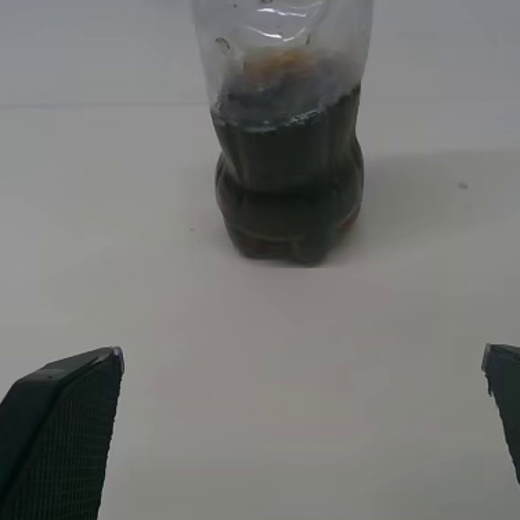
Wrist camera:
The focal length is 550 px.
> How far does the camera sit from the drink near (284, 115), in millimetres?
180
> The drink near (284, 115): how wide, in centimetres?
5.5
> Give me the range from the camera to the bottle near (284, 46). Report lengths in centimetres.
16.6
